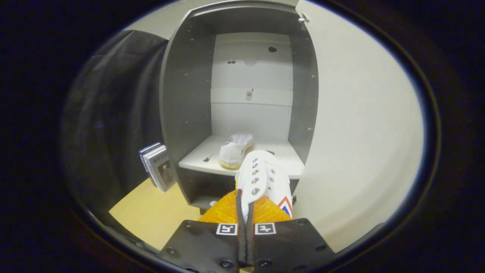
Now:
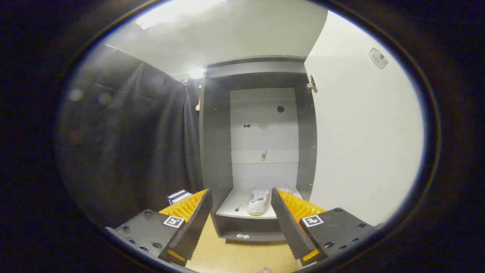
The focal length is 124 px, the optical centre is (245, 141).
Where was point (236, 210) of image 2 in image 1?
[206, 160]
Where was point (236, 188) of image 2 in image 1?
[215, 134]
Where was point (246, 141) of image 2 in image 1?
[229, 77]
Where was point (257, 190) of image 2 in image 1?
[238, 135]
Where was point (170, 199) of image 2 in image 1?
[141, 154]
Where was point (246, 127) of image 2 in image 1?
[231, 63]
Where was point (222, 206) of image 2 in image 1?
[189, 155]
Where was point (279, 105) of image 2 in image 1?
[271, 46]
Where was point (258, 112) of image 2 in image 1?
[245, 50]
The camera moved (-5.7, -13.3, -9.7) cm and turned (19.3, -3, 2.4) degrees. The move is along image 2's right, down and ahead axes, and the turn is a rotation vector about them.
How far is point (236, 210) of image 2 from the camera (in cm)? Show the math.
In image 1: (206, 160)
Lens distortion: too large to triangulate
Estimated depth ≈ 40.7 cm
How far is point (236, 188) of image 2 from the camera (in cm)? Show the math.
In image 1: (215, 134)
Lens distortion: too large to triangulate
Estimated depth ≈ 63.0 cm
